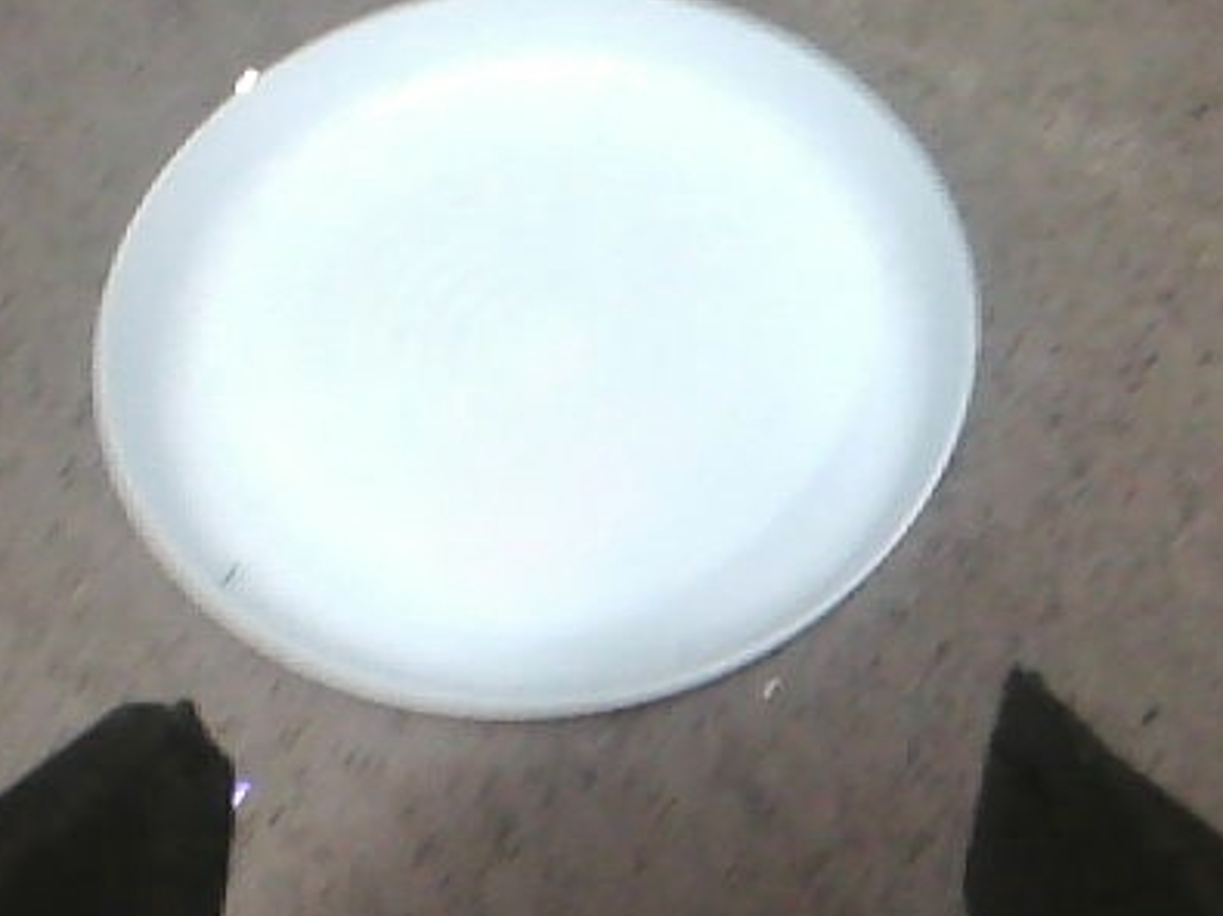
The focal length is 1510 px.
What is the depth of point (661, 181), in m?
0.351
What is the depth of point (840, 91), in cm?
33.9
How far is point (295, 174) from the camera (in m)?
0.354
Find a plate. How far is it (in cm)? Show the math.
Location: (540, 326)
Edges: (97, 349), (973, 349)
Apparent size = 973 − 97 = 876 px
Real size ≈ 18.3 cm
Depth = focal length × real size / apparent size = 1510 × 18.3 / 876 = 31.5 cm
